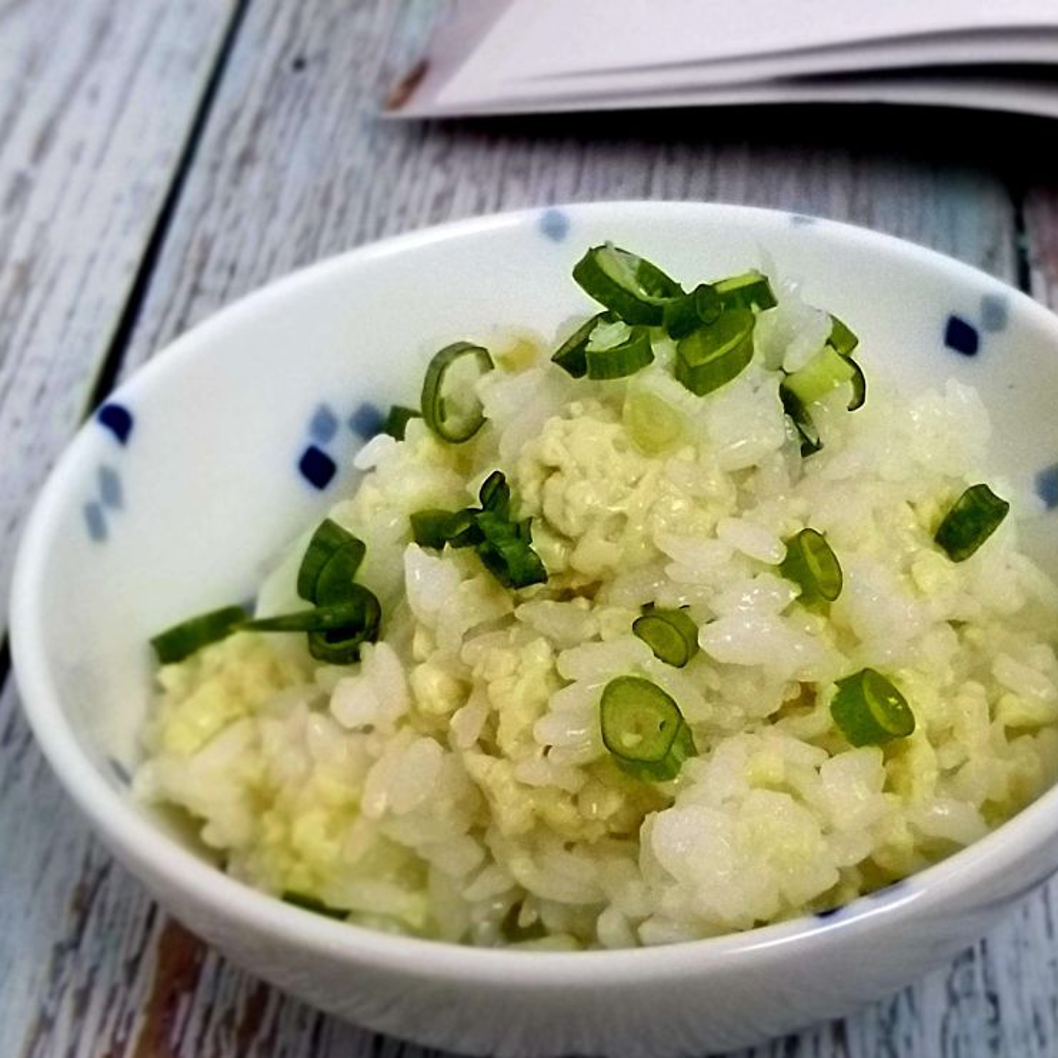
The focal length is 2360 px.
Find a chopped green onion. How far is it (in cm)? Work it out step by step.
Location: (486, 534)
Edge pixels: (417, 510), (546, 568)
Apparent size = sqrt((546 - 417)^2 + (568 - 510)^2) = 141 px
Real size ≈ 1.5 cm
Depth = focal length * real size / apparent size = 2360 * 1.5 / 141 = 25.1 cm
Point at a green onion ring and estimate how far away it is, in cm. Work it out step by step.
Location: (456, 390)
Edge pixels: (446, 440), (464, 343)
Apparent size = sqrt((464 - 446)^2 + (440 - 343)^2) = 99 px
Real size ≈ 1.1 cm
Depth = focal length * real size / apparent size = 2360 * 1.1 / 99 = 26.2 cm
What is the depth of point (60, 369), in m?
0.350
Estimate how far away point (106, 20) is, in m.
0.436
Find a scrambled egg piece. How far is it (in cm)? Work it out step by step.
Location: (614, 493)
Edge pixels: (516, 476), (731, 510)
Apparent size = sqrt((731 - 516)^2 + (510 - 476)^2) = 218 px
Real size ≈ 2.3 cm
Depth = focal length * real size / apparent size = 2360 * 2.3 / 218 = 24.9 cm
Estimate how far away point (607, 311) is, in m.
0.265
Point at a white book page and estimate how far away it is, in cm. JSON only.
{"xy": [944, 50], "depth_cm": 36.1}
